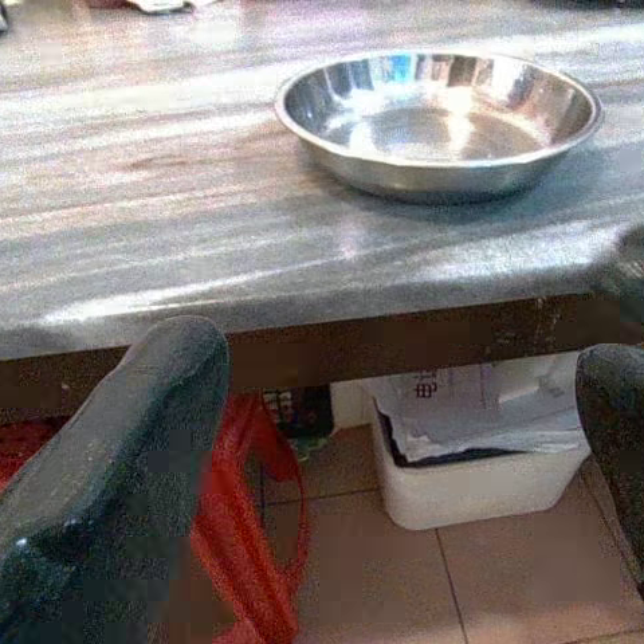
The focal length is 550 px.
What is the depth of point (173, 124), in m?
0.32
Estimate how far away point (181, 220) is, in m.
0.24
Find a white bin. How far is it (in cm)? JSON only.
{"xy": [510, 483], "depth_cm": 80.8}
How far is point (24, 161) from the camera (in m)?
0.29
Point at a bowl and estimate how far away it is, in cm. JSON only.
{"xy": [411, 126], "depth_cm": 29.0}
